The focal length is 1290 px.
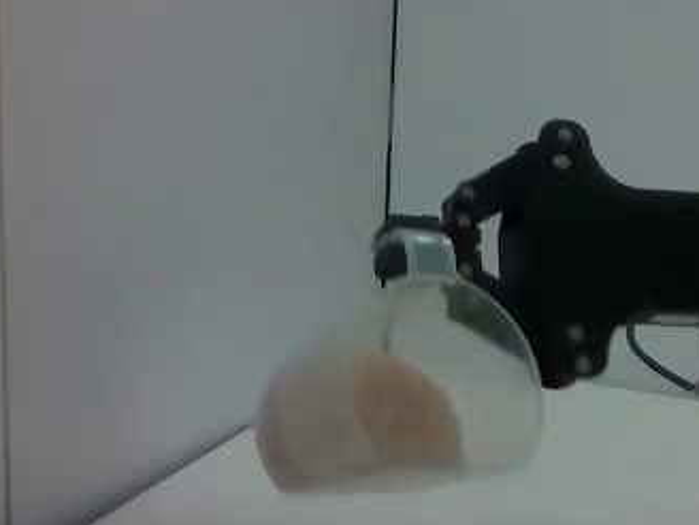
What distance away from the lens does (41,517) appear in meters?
0.642

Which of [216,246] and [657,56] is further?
[657,56]

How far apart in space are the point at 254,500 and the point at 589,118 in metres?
0.365

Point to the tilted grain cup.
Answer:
(399, 415)

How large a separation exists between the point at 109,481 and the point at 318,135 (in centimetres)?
28.0

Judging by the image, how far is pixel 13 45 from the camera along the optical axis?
0.578m

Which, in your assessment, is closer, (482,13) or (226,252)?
(226,252)

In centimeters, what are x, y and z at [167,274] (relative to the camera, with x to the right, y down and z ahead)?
(-10.0, 0.6, 71.2)

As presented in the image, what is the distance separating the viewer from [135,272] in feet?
2.247

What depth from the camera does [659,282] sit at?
43.7cm

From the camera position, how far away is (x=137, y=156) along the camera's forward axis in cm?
67.3

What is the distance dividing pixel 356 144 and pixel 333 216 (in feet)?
0.188

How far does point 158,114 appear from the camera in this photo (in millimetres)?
685

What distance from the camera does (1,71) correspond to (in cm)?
57.3

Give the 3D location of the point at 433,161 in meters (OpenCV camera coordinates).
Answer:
(0.061, -0.074, 0.943)

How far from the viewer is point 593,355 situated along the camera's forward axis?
437 millimetres

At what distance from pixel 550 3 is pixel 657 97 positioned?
9.6 cm

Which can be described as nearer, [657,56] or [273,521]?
[273,521]
